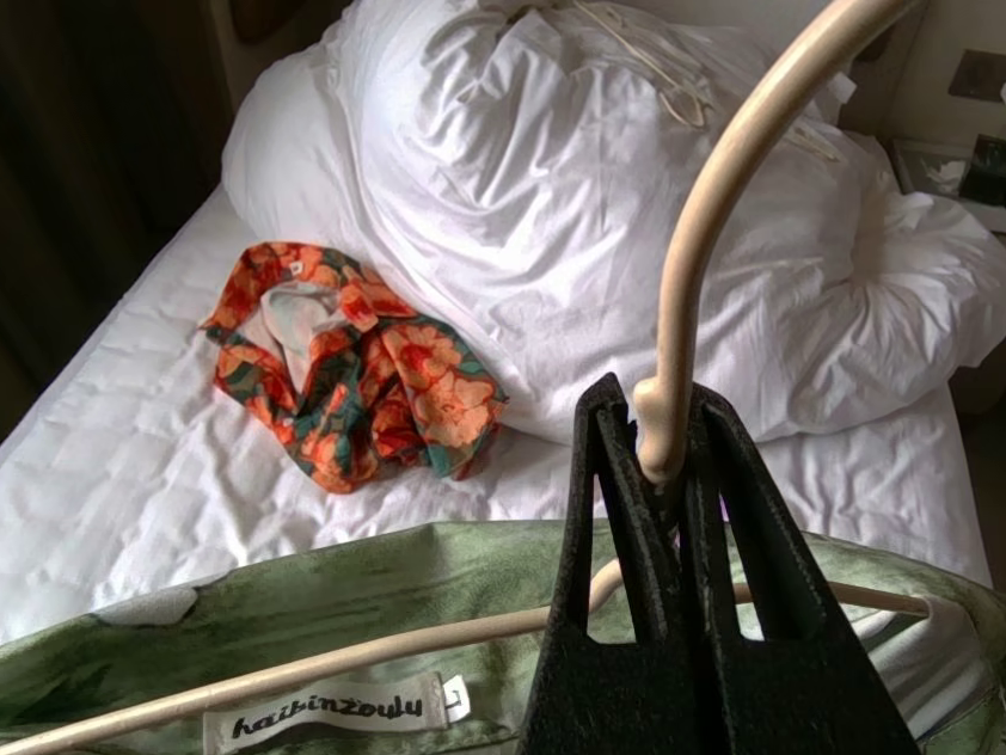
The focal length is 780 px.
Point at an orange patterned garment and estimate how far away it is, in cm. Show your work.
Position in the image: (372, 392)
Endpoints: (289, 454), (401, 299)
Apparent size = sqrt((401 - 289)^2 + (454 - 299)^2) = 191 px
Real size ≈ 23.0 cm
Depth = focal length * real size / apparent size = 780 * 23.0 / 191 = 93.9 cm
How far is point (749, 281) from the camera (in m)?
0.893
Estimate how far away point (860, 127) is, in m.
1.605
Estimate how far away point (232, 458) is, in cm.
91.1
